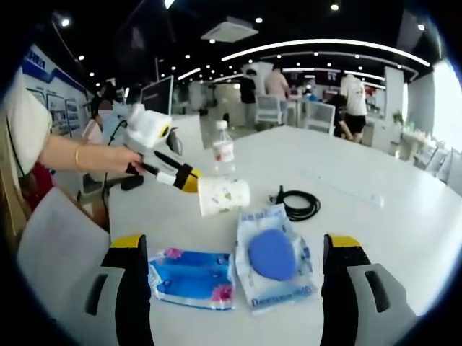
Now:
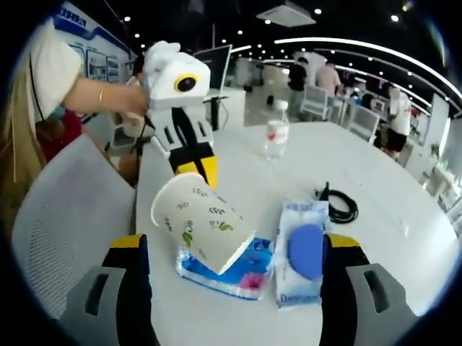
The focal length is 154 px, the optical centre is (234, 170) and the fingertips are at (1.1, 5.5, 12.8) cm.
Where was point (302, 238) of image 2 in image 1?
[262, 244]
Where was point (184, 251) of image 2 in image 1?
[157, 276]
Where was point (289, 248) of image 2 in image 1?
[250, 256]
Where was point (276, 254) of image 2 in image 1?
[238, 264]
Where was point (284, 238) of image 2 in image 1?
[244, 248]
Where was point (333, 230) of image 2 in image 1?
[293, 229]
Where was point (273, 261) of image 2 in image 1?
[236, 271]
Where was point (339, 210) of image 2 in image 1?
[298, 208]
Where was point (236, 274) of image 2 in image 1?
[207, 289]
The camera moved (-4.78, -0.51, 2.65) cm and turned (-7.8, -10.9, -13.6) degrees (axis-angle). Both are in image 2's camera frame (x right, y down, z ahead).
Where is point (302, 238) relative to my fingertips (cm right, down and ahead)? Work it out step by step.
Same point in image 1: (262, 244)
Lens distortion: too large to triangulate
Estimated depth ~ 22.3 cm
Right of the camera ~ 11.5 cm
Down from the camera ~ 11.7 cm
Offset = (right, down, depth) - fingertips = (11.5, 11.7, 22.3) - (1.1, 5.5, 12.8) = (10.4, 6.2, 9.5) cm
Between the fingers? no
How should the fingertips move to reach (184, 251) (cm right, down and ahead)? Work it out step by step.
Same point in image 1: (157, 276)
Lens distortion: too large to triangulate
Estimated depth ~ 20.1 cm
Right of the camera ~ -7.6 cm
Down from the camera ~ 12.3 cm
Offset = (right, down, depth) - fingertips = (-7.6, 12.3, 20.1) - (1.1, 5.5, 12.8) = (-8.7, 6.8, 7.3) cm
Between the fingers? no
